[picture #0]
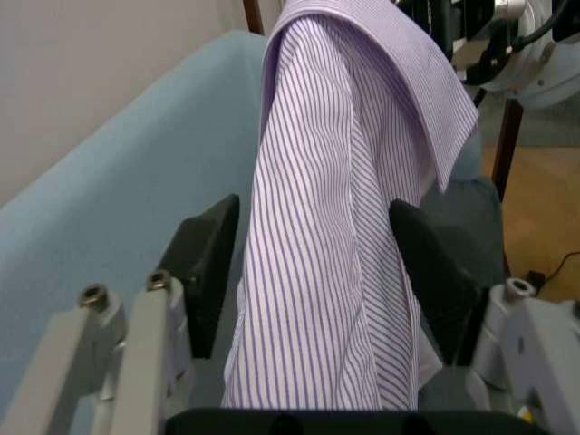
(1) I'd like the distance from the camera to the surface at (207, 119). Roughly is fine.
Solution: I'd say 749 millimetres.
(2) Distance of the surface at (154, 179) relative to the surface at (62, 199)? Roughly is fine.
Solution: Just about 168 millimetres.
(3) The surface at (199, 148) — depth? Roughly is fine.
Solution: Roughly 732 millimetres.
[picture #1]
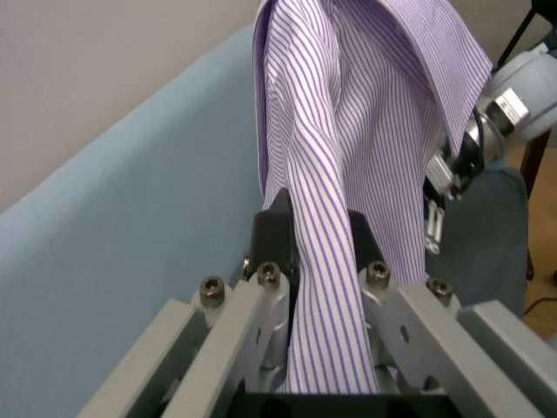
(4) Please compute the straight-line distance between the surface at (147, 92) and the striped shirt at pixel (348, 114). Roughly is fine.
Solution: I get 650 millimetres.
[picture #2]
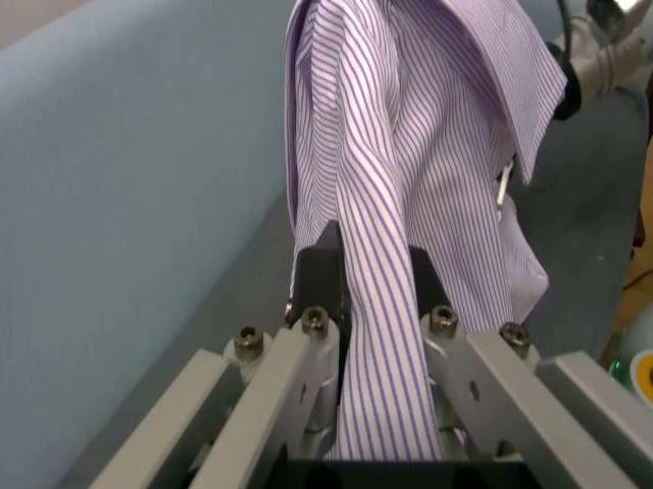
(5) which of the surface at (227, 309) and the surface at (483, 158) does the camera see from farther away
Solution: The surface at (227, 309) is farther.
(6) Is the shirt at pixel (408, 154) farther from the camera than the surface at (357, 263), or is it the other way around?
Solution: The shirt at pixel (408, 154), by depth.
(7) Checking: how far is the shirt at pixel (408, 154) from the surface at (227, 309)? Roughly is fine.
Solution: It's about 488 millimetres.
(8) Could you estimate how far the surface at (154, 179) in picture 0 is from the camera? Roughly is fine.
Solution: 626 millimetres from the camera.
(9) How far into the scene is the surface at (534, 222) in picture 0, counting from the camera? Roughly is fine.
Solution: About 1140 millimetres from the camera.
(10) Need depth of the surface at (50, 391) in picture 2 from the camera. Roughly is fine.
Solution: The surface at (50, 391) in picture 2 sits about 470 millimetres away.
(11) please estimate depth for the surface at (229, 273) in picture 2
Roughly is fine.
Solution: I'd say 643 millimetres.
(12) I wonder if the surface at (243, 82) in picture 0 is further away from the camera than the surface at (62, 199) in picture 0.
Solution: yes
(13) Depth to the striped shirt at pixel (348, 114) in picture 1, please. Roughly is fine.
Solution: The striped shirt at pixel (348, 114) in picture 1 sits about 176 millimetres away.
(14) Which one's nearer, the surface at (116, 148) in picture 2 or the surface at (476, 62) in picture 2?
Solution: Looks like the surface at (476, 62) in picture 2.
